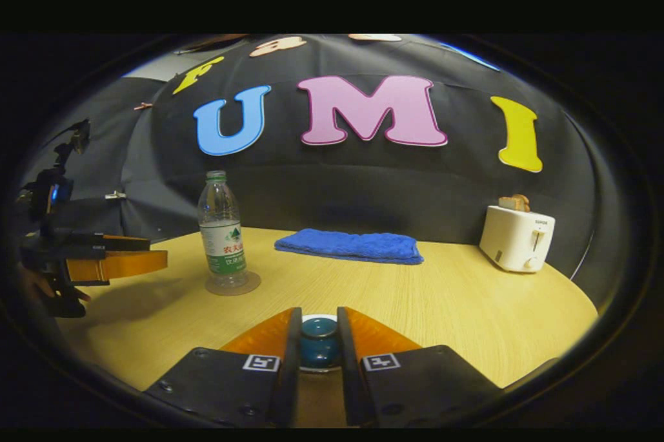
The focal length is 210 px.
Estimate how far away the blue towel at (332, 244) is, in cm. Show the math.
True size: about 36.4 cm
Opposite edges: (275, 242), (417, 249)
Apparent size = sqrt((417 - 275)^2 + (249 - 242)^2) = 142 px
Depth = focal length * true size / apparent size = 210 * 36.4 / 142 = 53.8 cm
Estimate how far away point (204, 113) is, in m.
0.60
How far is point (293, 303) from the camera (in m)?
0.28
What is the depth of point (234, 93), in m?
0.54
